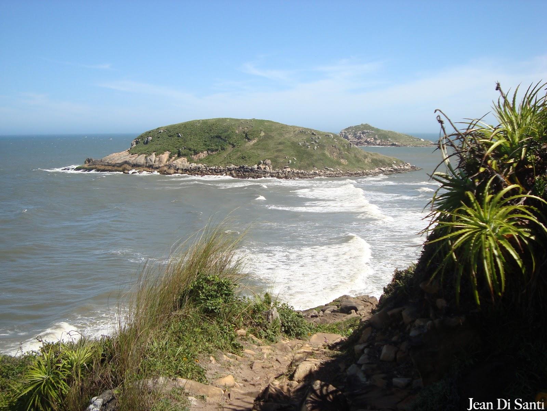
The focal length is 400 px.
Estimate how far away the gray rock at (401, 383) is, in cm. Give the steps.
Endpoints: (392, 381), (411, 381)
Actual size ≈ 17.7 cm
Size in the image = 411 − 392 = 19 px
Distance from the camera = focal length × actual size ÷ size in the image = 400 × 17.7 ÷ 19 = 372.6 cm
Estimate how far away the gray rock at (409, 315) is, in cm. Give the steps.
Endpoints: (409, 306), (409, 324)
Actual size ≈ 17.9 cm
Size in the image = 324 − 306 = 18 px
Distance from the camera = focal length × actual size ÷ size in the image = 400 × 17.9 ÷ 18 = 397.8 cm
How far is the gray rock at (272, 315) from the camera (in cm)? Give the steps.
Endpoints: (266, 320), (278, 313)
Actual size ≈ 21.7 cm
Size in the image = √((278 − 266)² + (320 − 313)²) = 14 px
Distance from the camera = focal length × actual size ÷ size in the image = 400 × 21.7 ÷ 14 = 620.0 cm
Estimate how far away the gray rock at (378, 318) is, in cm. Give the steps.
Endpoints: (370, 324), (388, 314)
Actual size ≈ 23.6 cm
Size in the image = √((388 − 370)² + (324 − 314)²) = 21 px
Distance from the camera = focal length × actual size ÷ size in the image = 400 × 23.6 ÷ 21 = 449.5 cm
